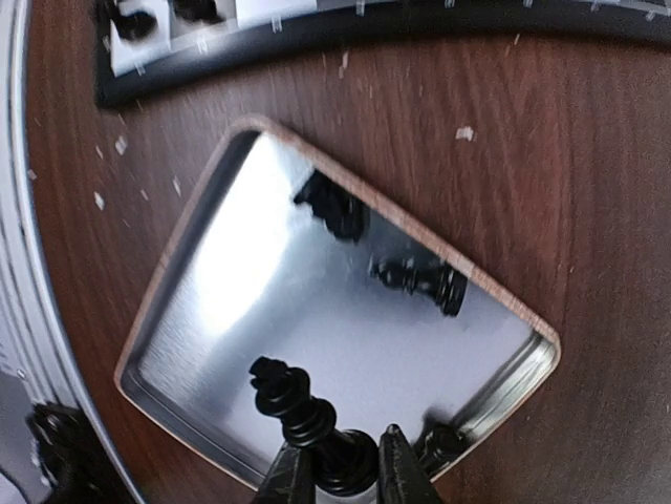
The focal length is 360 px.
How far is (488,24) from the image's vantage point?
105mm

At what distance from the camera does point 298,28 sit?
11.3 centimetres

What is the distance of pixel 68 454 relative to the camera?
21.6 centimetres

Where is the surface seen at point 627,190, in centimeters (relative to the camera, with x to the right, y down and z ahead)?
(12.9, -2.7, 12.3)

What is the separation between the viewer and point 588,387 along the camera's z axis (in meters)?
0.146

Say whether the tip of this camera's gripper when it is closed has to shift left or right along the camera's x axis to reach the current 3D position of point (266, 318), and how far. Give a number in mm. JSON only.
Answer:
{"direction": "left", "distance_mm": 35}

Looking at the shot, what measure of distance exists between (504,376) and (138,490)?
28.8 centimetres

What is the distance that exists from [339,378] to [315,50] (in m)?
0.142

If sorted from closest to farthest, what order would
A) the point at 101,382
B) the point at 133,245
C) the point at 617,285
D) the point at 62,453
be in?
1. the point at 617,285
2. the point at 133,245
3. the point at 101,382
4. the point at 62,453

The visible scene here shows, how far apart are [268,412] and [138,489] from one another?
10.44 inches

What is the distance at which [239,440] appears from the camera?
0.586ft

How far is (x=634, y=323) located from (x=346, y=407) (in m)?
0.154

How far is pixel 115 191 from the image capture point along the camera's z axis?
155 millimetres

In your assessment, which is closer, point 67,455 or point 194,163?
point 194,163

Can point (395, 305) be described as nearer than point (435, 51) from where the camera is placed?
No

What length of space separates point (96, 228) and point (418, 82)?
0.174 metres

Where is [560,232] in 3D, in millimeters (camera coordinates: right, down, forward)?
(94, -7, 132)

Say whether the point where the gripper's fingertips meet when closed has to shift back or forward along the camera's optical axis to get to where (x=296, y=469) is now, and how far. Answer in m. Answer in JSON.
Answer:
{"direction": "back", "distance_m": 0.024}

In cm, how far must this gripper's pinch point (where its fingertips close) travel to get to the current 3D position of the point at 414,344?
6.8

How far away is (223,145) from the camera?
13.3cm

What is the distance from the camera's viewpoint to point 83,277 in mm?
170

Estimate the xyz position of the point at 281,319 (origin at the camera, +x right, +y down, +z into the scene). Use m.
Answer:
(-0.027, 0.031, 0.156)

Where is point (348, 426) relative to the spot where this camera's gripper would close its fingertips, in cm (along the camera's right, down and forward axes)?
(0.2, 3.6, 7.4)

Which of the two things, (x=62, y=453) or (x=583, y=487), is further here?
(x=62, y=453)

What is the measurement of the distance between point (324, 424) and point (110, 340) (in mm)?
171

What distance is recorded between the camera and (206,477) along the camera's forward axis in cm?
19.3

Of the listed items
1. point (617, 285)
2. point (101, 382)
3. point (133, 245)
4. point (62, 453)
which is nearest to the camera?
point (617, 285)
